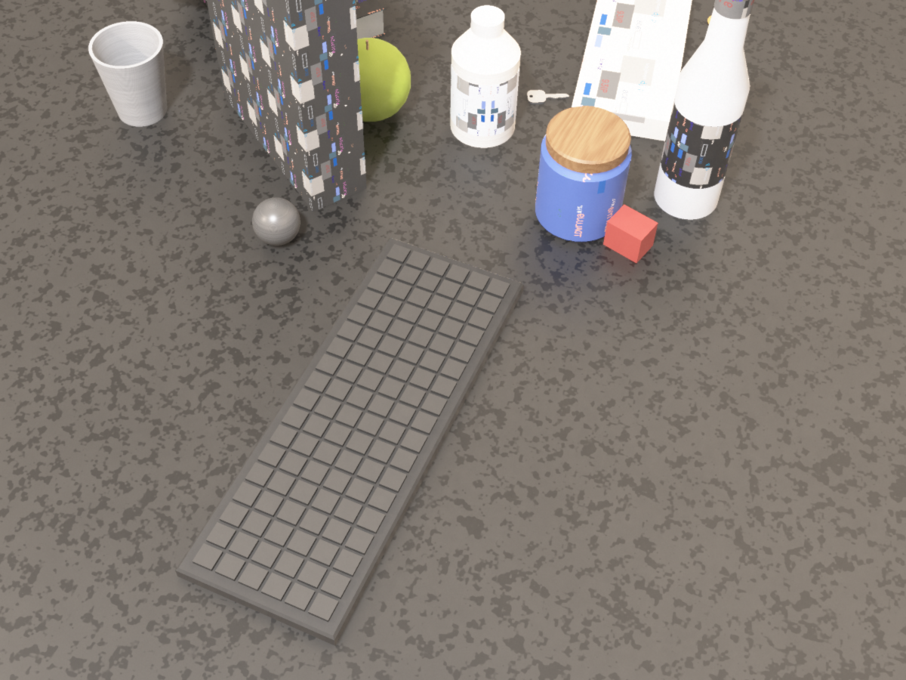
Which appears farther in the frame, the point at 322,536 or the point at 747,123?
the point at 747,123

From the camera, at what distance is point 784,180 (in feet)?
3.652

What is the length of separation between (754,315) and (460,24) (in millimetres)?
469

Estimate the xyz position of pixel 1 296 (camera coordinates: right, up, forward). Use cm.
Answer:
(-39.3, 3.8, 101.3)

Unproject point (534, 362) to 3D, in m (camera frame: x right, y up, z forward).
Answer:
(0.068, -0.019, 0.979)

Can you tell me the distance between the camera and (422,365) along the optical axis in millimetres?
954

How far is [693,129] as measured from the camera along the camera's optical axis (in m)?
0.997

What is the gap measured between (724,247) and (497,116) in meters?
0.245

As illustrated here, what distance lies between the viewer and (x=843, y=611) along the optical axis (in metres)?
0.847

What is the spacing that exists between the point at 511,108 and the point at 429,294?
0.743ft

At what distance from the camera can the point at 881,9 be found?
1.274 m

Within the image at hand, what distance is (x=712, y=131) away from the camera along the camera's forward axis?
0.993m

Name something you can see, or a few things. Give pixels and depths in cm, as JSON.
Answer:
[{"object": "jar", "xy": [582, 172], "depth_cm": 99.0}, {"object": "ball", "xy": [275, 221], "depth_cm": 102.1}]

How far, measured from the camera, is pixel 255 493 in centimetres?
88.0

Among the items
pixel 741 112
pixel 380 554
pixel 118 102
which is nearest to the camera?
pixel 380 554

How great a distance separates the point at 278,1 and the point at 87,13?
0.430 metres

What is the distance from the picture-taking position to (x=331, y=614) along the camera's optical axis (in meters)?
0.822
